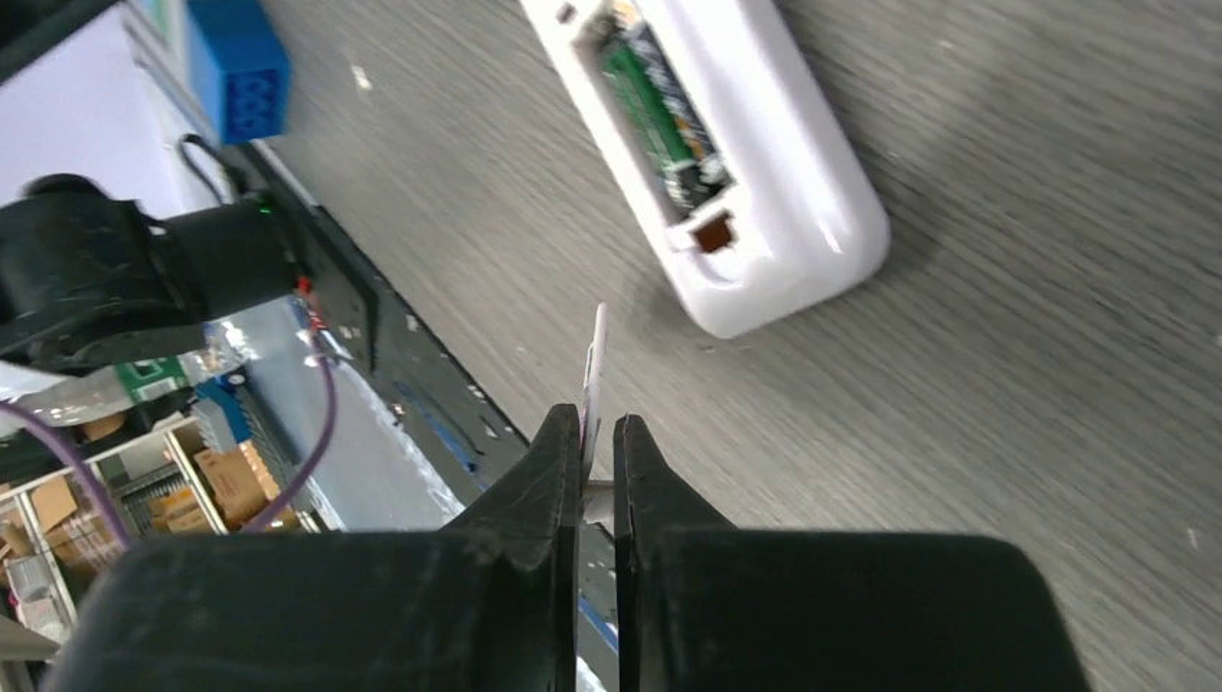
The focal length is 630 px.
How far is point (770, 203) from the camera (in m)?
0.11
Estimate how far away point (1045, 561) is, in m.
0.12
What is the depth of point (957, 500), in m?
0.13
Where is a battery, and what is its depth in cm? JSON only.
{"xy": [672, 159], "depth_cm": 12.7}
